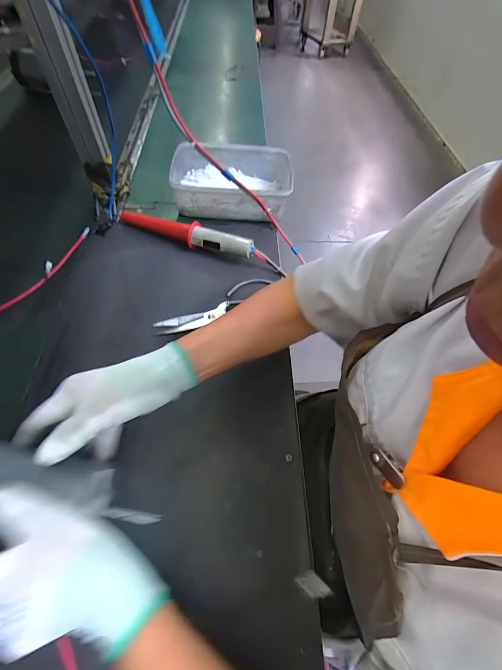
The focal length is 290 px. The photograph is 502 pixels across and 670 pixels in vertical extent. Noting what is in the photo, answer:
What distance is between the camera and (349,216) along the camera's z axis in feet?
6.656

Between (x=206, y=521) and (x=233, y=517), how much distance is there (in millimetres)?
29

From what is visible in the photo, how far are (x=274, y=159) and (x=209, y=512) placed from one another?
63.8cm

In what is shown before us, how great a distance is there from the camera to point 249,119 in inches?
43.28

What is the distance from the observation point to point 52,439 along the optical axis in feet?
0.821

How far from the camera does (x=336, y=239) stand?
1.708 m

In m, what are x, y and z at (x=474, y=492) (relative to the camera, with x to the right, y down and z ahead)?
(0.111, 0.078, 0.147)

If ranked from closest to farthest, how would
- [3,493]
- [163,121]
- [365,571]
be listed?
[365,571]
[3,493]
[163,121]

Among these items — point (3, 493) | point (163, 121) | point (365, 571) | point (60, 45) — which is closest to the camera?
point (365, 571)

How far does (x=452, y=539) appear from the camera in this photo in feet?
0.461

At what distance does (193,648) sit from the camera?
0.683 feet

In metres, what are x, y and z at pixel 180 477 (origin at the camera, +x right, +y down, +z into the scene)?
(-0.079, 0.160, 0.328)

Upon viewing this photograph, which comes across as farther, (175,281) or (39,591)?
(175,281)

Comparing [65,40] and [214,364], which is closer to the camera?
[214,364]

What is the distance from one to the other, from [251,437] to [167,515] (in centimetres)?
12.3

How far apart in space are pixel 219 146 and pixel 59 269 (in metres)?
0.387

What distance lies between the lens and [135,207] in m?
0.586

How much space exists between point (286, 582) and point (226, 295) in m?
0.364

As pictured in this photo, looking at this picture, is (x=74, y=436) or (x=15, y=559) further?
(x=74, y=436)

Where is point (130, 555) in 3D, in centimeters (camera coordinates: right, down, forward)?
(-9.7, 17.7, 23.2)

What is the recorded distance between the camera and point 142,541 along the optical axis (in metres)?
0.281

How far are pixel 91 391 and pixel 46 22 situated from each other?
0.475 metres

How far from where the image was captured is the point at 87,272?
488 millimetres
